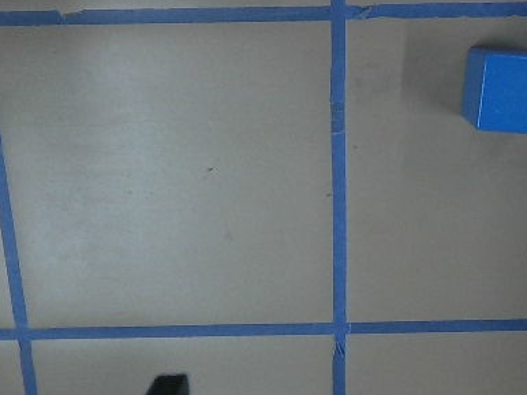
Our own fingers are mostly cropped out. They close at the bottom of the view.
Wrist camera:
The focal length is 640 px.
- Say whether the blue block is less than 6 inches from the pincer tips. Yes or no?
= no
